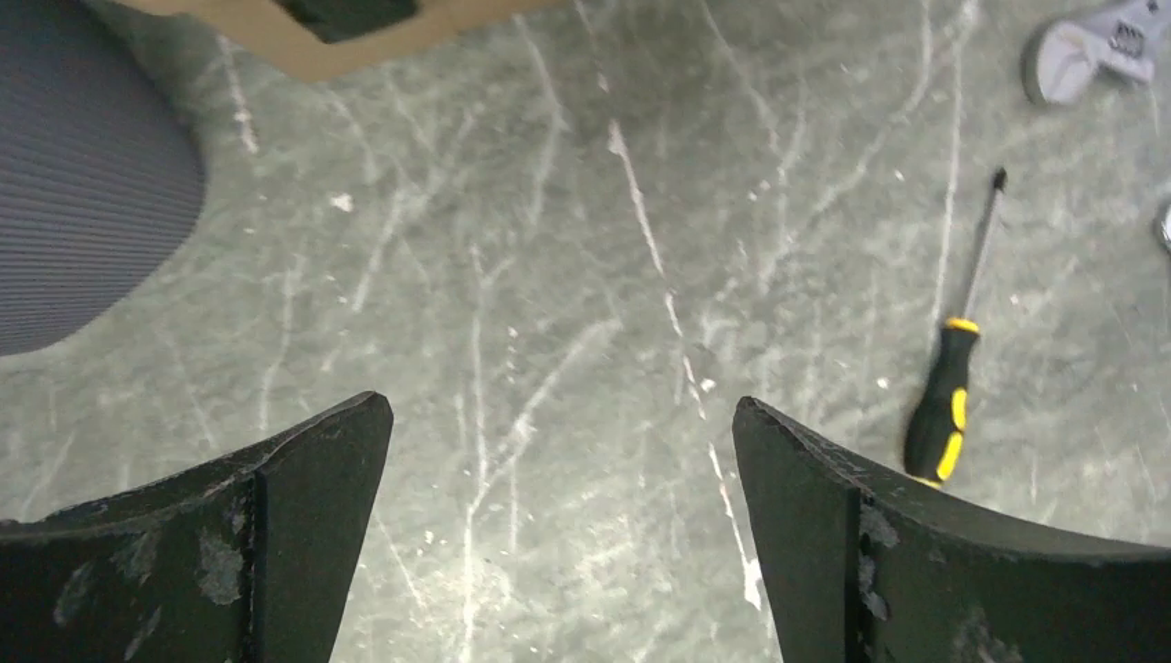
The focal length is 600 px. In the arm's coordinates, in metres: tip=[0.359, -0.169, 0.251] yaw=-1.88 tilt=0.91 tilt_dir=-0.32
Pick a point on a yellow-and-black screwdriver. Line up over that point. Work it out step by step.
Yellow-and-black screwdriver: at (936, 424)
Going straight down, the gripper lands at: (569, 369)
Gap right in the picture ≈ 0.219 m
Gap up in the picture ≈ -0.030 m
Picture right, in the arm's axes = (cos(yaw), sin(yaw)) = (cos(-1.88), sin(-1.88)) = (-0.304, -0.953)
Picture up, in the arm's axes = (-sin(yaw), cos(yaw)) = (0.953, -0.304)
Move = gap right × picture right + gap up × picture up = 0.219 × (-0.304, -0.953) + (-0.030) × (0.953, -0.304) = (-0.095, -0.200) m
Goal = tip + move = (0.359, -0.169) + (-0.095, -0.200) = (0.264, -0.369) m
Distance to move = √((-0.095)² + (-0.200)²) = 0.221 m
Already lined up (within 0.02 m)? 0.221 ≥ 0.02, so no
